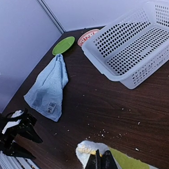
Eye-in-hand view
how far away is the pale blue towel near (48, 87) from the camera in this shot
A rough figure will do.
59 centimeters
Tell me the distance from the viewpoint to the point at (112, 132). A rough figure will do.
38 centimeters
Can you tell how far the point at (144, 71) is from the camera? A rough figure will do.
38 centimeters
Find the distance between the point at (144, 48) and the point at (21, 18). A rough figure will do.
75 centimeters
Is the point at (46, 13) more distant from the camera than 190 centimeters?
no
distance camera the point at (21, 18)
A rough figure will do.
83 centimeters
